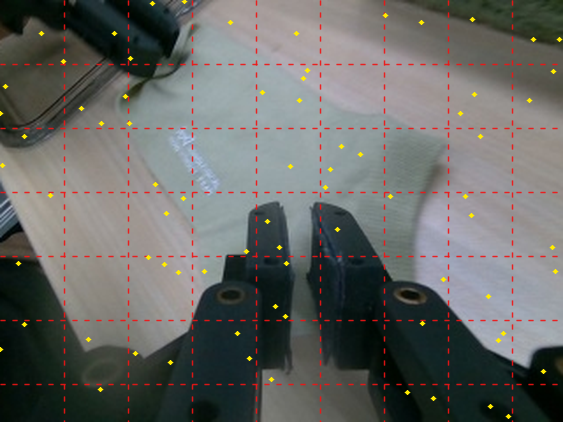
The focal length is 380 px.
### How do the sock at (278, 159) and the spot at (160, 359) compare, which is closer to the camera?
The spot at (160, 359)

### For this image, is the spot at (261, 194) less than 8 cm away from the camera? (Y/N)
N

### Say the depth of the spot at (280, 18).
19.7 cm

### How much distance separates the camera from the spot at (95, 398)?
4.9 cm

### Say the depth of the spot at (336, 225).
8.9 cm

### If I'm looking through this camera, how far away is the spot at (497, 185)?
12.6 cm

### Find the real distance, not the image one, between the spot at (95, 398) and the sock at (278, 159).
11.8 cm

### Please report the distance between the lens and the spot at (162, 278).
14.6 cm

